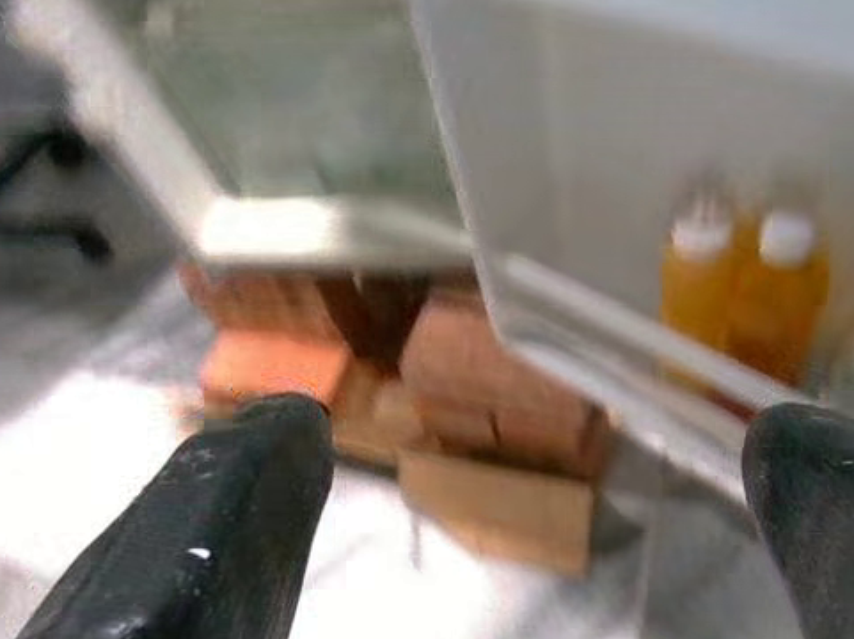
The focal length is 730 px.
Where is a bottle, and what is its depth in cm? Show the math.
Pixel: (778, 300)
Edge pixels: (738, 279), (823, 306)
Span in pixels = √((823 − 738)² + (306 − 279)²) = 89 px
Actual span ≈ 5.2 cm
Distance = focal length × actual span / span in pixels = 730 × 5.2 / 89 = 42.7 cm
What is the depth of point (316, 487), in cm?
9.4
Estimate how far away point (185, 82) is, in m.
0.732
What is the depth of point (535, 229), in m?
0.548
